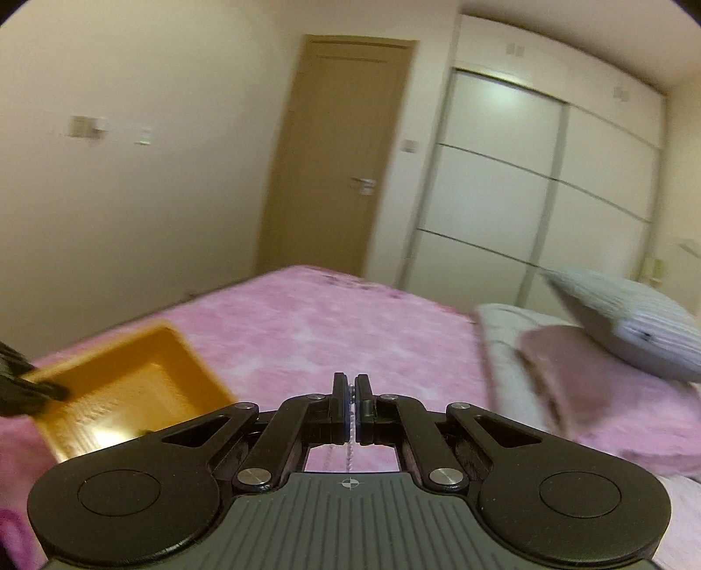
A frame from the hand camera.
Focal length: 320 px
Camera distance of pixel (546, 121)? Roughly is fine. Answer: 6 feet.
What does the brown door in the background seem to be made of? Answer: The door seems to be made of wood.
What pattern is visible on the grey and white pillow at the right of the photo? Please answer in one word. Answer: Stripes
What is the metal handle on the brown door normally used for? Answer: It is normally used for opening and closing the door.
